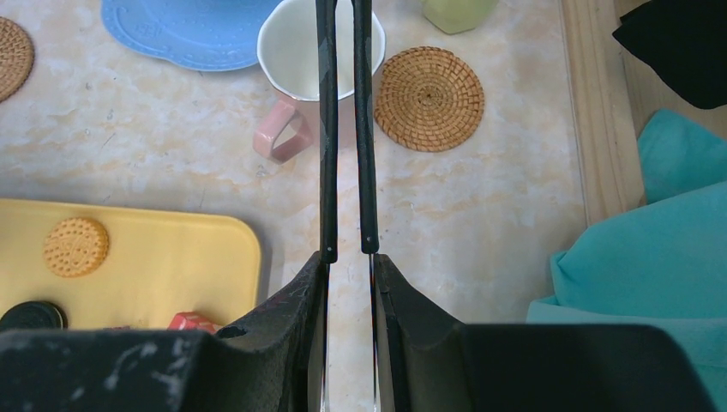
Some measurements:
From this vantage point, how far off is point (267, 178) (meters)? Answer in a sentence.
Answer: The range from the camera to point (267, 178) is 0.335 meters.
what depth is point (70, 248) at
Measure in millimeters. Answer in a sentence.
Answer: Relative to the camera, point (70, 248) sits at a depth of 298 millimeters.
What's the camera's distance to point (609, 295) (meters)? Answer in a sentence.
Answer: From the lens, point (609, 295) is about 0.267 meters away.
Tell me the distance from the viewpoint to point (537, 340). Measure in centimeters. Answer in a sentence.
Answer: In camera coordinates, point (537, 340) has a depth of 3.3 centimeters.
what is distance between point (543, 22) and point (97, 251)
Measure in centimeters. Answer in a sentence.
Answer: A straight line from point (543, 22) to point (97, 251) would be 46.4 centimeters long.
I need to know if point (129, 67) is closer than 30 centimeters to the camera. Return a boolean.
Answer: false
